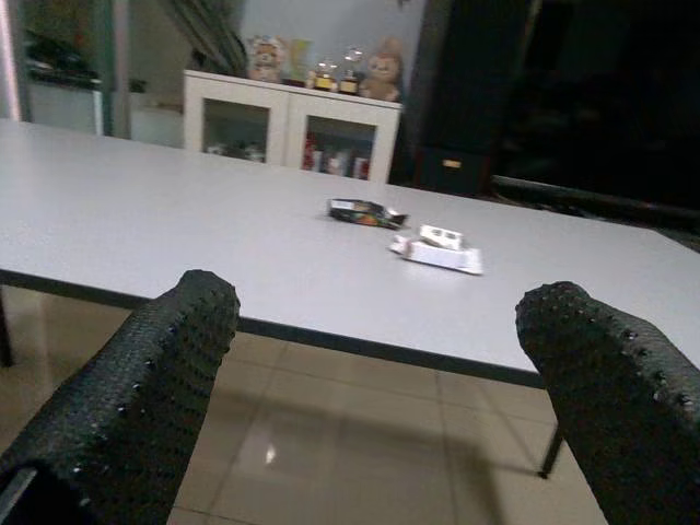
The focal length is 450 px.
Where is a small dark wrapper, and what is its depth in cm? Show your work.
Position in the image: (351, 210)
Opposite edges: (328, 206), (405, 219)
Apparent span = √((405 − 328)² + (219 − 206)²) = 78 px
Actual span ≈ 12.0 cm
Distance from the camera = focal length × actual span / apparent span = 450 × 12.0 / 78 = 69.2 cm
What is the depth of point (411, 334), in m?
0.382
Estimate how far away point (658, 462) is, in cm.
6.3
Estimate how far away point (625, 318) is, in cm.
7.8
